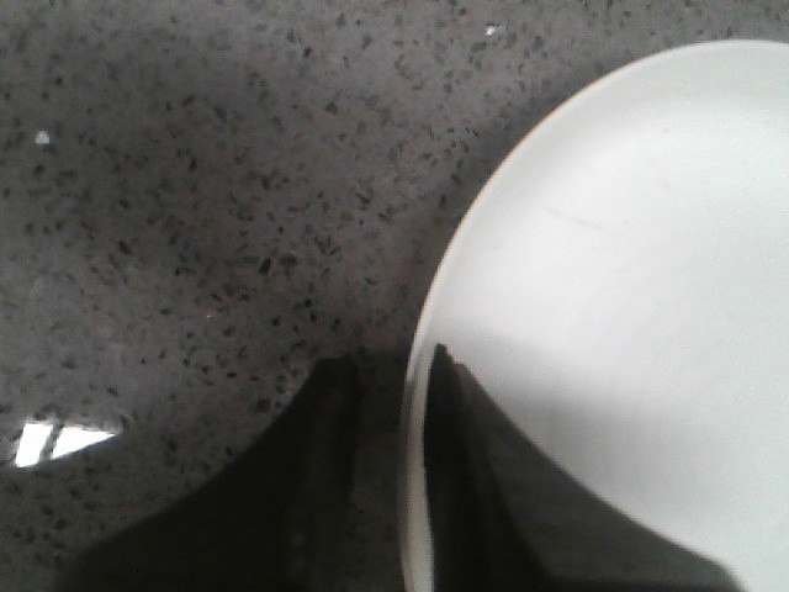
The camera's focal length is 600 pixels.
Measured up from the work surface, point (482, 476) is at two inches.
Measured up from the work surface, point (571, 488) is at two inches.
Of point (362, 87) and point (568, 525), point (568, 525) is higher.
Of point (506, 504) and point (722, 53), point (506, 504) is higher.
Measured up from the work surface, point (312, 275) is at zero inches.
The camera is five inches above the work surface.
